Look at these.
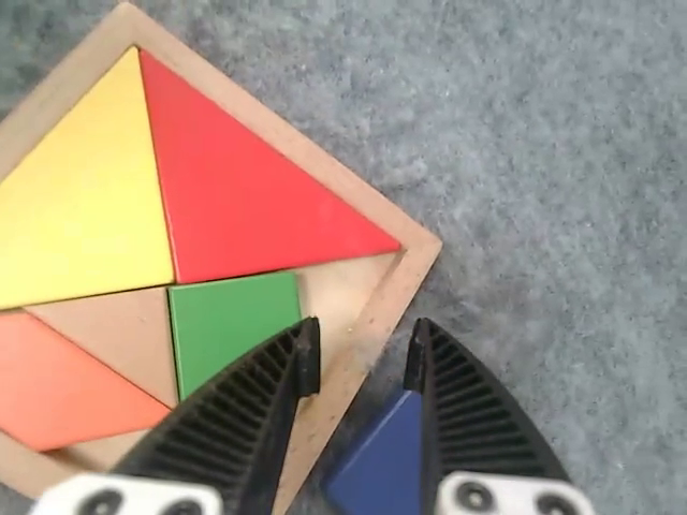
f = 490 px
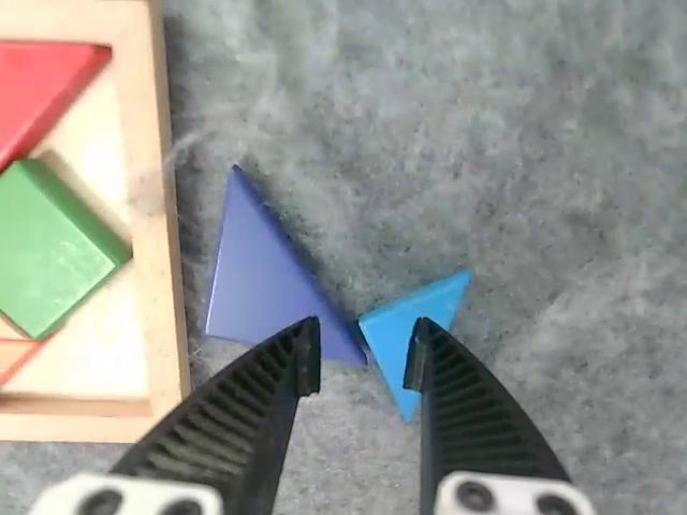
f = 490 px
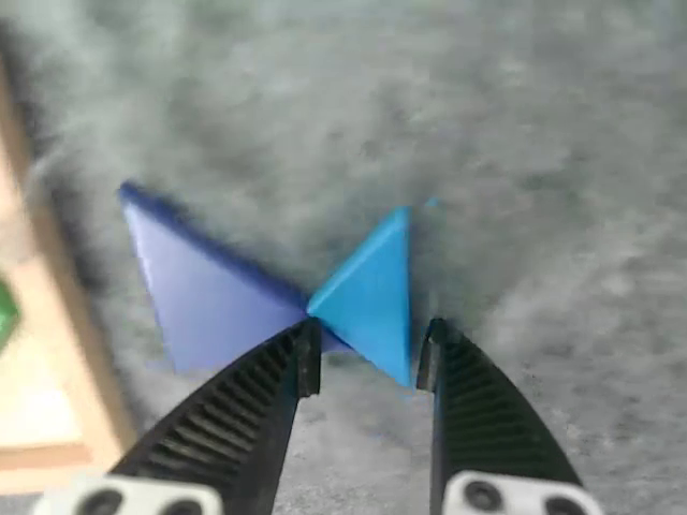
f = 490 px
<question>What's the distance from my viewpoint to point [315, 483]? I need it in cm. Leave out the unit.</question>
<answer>14.9</answer>
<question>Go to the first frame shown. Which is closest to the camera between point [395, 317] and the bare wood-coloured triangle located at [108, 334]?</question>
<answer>bare wood-coloured triangle located at [108, 334]</answer>
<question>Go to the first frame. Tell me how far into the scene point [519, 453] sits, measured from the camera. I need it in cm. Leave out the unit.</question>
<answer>8.3</answer>
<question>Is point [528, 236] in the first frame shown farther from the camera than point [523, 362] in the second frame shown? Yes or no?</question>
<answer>Yes.</answer>
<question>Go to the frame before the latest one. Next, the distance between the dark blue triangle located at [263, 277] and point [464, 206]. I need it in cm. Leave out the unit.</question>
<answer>5.9</answer>
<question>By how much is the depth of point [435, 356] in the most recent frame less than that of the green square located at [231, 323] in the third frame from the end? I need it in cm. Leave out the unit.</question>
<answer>2.9</answer>
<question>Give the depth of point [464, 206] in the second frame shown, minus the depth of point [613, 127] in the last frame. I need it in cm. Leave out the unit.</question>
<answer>3.3</answer>
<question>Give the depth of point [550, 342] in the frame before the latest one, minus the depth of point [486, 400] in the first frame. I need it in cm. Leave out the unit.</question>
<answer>5.3</answer>
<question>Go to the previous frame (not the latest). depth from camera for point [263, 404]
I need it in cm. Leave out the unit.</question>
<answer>9.4</answer>
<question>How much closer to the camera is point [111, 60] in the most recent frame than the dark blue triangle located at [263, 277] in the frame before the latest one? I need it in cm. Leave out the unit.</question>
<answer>3.3</answer>
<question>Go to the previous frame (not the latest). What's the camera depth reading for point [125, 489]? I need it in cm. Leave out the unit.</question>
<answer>7.2</answer>
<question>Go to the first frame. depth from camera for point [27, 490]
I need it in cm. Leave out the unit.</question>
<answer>12.1</answer>
